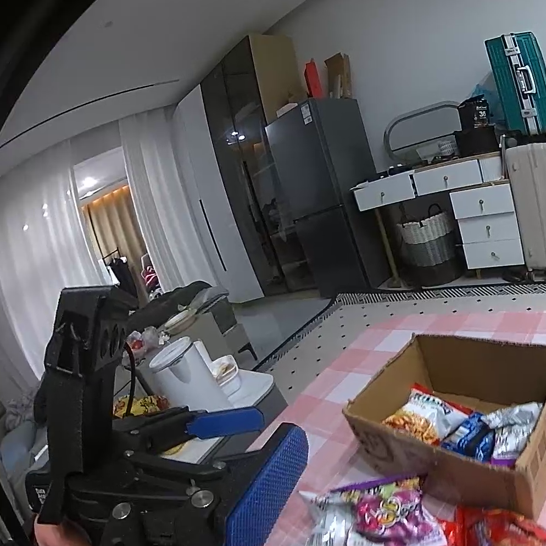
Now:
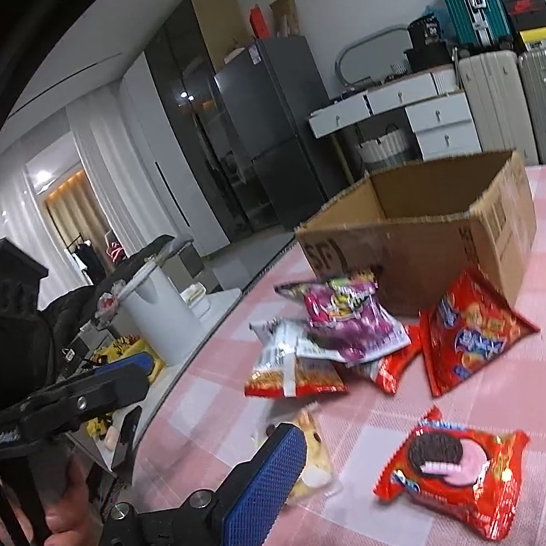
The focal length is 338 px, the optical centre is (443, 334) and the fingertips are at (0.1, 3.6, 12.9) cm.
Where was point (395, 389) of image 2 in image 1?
out of view
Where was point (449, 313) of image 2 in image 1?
[484, 541]
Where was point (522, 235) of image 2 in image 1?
out of view
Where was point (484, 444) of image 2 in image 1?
out of view
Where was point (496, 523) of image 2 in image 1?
out of view
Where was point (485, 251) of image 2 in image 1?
[523, 494]
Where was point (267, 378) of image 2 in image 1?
out of view
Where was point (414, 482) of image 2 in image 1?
out of view
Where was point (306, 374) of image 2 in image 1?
out of view
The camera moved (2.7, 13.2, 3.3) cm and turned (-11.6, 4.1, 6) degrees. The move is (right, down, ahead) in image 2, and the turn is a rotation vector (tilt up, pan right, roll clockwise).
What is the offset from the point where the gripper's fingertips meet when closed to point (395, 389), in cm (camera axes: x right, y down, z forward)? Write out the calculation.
Same point in image 1: out of view, so can't triangulate
Depth ≈ 27.0 cm
Right of the camera = (x - centre x) * depth / focal length = (395 - 443) * 27.0 / 338 = -3.8 cm
Down from the camera = (y - centre y) * depth / focal length = (389 - 334) * 27.0 / 338 = 4.4 cm
Offset = (right, down, depth) - fingertips = (-3.8, 4.4, 27.0) - (0.1, 3.6, 12.9) = (-3.9, 0.8, 14.1) cm
Between the fingers? no
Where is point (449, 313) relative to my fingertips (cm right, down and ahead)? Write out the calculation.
Same point in image 1: (484, 541)
Lens distortion: too large to triangulate
Depth ≈ 24.7 cm
Right of the camera = (x - centre x) * depth / focal length = (449 - 443) * 24.7 / 338 = 0.4 cm
Down from the camera = (y - centre y) * depth / focal length = (313 - 334) * 24.7 / 338 = -1.5 cm
Offset = (right, down, depth) - fingertips = (0.4, -1.5, 24.7) - (0.1, 3.6, 12.9) = (0.3, -5.1, 11.8) cm
Between the fingers? no
